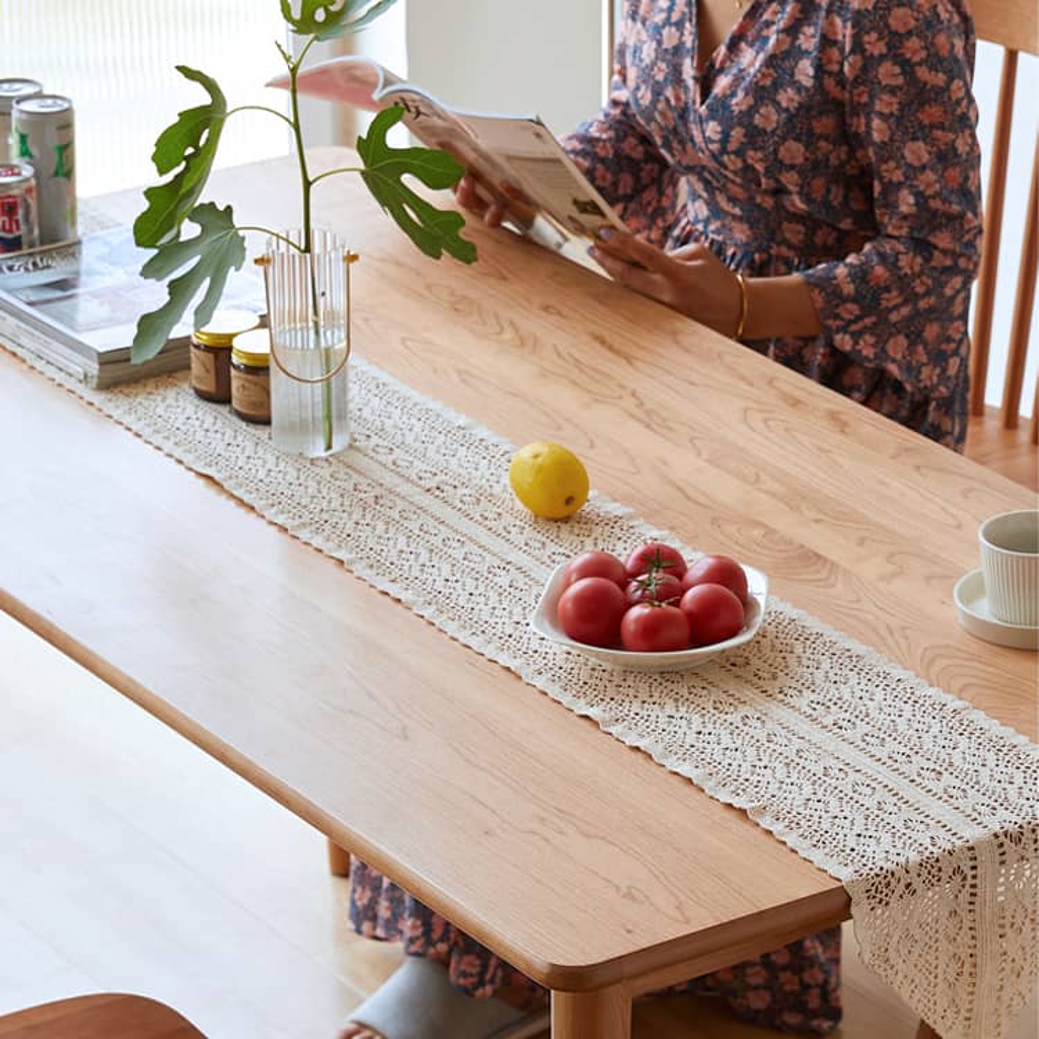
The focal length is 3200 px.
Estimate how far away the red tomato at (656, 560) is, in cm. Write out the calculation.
Opposite edges: (625, 561), (686, 565)
Real size ≈ 5.3 cm
Size in the image = √((686 - 625)² + (565 - 561)²) = 61 px
Distance from the camera = focal length · real size / size in the image = 3200 · 5.3 / 61 = 278.0 cm
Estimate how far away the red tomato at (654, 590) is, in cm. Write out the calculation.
Opposite edges: (626, 587), (683, 588)
Real size ≈ 4.8 cm
Size in the image = √((683 - 626)² + (588 - 587)²) = 57 px
Distance from the camera = focal length · real size / size in the image = 3200 · 4.8 / 57 = 269.5 cm
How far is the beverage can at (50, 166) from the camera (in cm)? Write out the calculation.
Opposite edges: (42, 94), (46, 245)
Real size ≈ 16.2 cm
Size in the image = √((46 - 42)² + (245 - 94)²) = 151 px
Distance from the camera = focal length · real size / size in the image = 3200 · 16.2 / 151 = 343.3 cm
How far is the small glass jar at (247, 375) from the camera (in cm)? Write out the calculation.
Opposite edges: (253, 328), (253, 423)
Real size ≈ 9.1 cm
Size in the image = 423 - 328 = 95 px
Distance from the camera = focal length · real size / size in the image = 3200 · 9.1 / 95 = 306.5 cm
